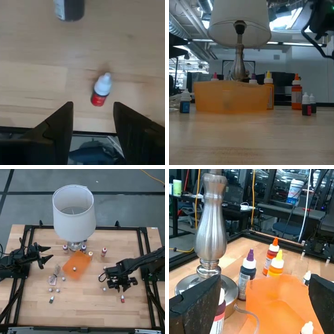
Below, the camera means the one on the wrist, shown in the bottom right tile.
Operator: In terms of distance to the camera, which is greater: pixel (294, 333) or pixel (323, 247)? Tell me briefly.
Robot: Pixel (323, 247) is more distant.
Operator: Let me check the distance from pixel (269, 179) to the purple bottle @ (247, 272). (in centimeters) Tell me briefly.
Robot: I get 97.7 cm.
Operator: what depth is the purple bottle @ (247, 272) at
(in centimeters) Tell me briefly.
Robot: 34.0 cm or so.
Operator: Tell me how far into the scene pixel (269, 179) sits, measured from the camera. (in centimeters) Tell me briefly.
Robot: I'd estimate 113.6 cm.
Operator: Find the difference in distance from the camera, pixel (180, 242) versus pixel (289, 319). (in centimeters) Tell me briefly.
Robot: 221.4 cm behind.
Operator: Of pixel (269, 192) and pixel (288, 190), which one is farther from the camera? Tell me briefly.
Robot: Pixel (288, 190) lies farther out.
